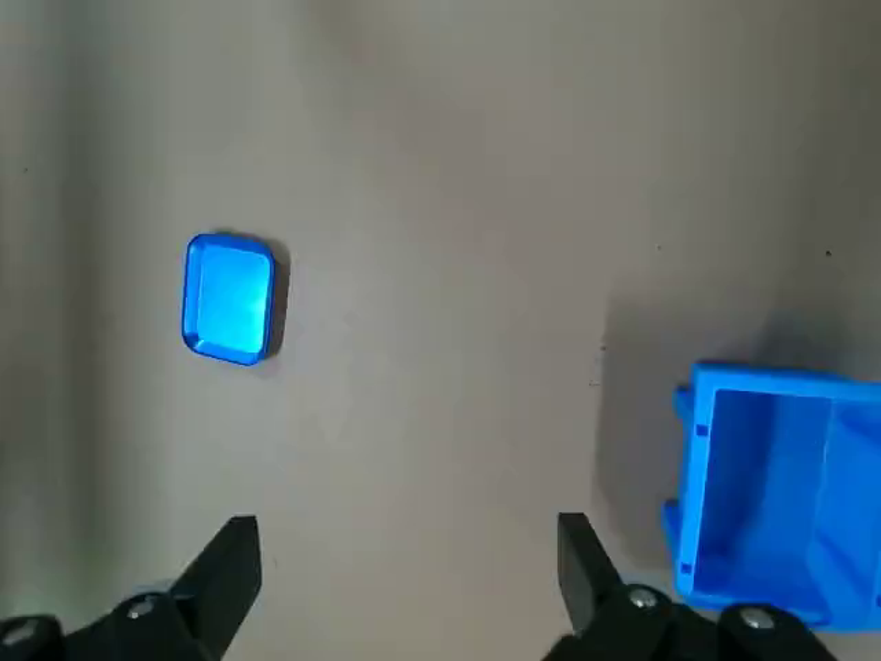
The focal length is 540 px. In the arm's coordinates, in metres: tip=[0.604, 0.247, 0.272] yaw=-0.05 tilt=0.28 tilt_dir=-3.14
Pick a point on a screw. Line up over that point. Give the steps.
Screw: pixel (757, 618)
Spot straight below the gripper: (527, 359)
Offset right in the picture: about 0.077 m
Offset up in the picture: about 0.014 m, after correcting for the viewing angle (in raw pixels, the point is below the landing spot)
Picture right, in the arm's axes = (cos(yaw), sin(yaw)) = (cos(-0.05), sin(-0.05)) = (0.999, -0.050)
Picture up, in the arm's axes = (-sin(yaw), cos(yaw)) = (0.050, 0.999)
Move = offset right * picture right + offset up * picture up = 0.077 * (0.999, -0.050) + 0.014 * (0.050, 0.999) = (0.078, 0.010) m
New position = tip + move = (0.604, 0.247) + (0.078, 0.010) = (0.682, 0.257) m
Length of the move = sqrt(0.078^2 + 0.010^2) = 0.079 m
Lined up before moving (within 0.02 m)? 0.079 >= 0.02, so no
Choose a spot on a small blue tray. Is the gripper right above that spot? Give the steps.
Small blue tray: pixel (230, 269)
Spot straight below the gripper: (527, 359)
Offset right in the picture: about -0.257 m
Offset up in the picture: about 0.070 m
Picture right, in the arm's axes = (cos(yaw), sin(yaw)) = (cos(-0.05), sin(-0.05)) = (0.999, -0.050)
Picture up, in the arm's axes = (-sin(yaw), cos(yaw)) = (0.050, 0.999)
Move = offset right * picture right + offset up * picture up = -0.257 * (0.999, -0.050) + 0.070 * (0.050, 0.999) = (-0.253, 0.083) m
New position = tip + move = (0.604, 0.247) + (-0.253, 0.083) = (0.351, 0.330) m
Length of the move = sqrt((-0.253)^2 + 0.083^2) = 0.266 m
Lined up (within 0.02 m)? 0.266 >= 0.02, so no
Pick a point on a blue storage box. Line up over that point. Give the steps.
Blue storage box: pixel (772, 523)
Spot straight below the gripper: (527, 359)
Offset right in the picture: about 0.176 m
Offset up in the picture: about -0.111 m
Picture right, in the arm's axes = (cos(yaw), sin(yaw)) = (cos(-0.05), sin(-0.05)) = (0.999, -0.050)
Picture up, in the arm's axes = (-sin(yaw), cos(yaw)) = (0.050, 0.999)
Move = offset right * picture right + offset up * picture up = 0.176 * (0.999, -0.050) + (-0.111) * (0.050, 0.999) = (0.170, -0.120) m
New position = tip + move = (0.604, 0.247) + (0.170, -0.120) = (0.774, 0.127) m
Length of the move = sqrt(0.170^2 + (-0.120)^2) = 0.208 m
Lined up before moving (within 0.02 m)? 0.208 >= 0.02, so no
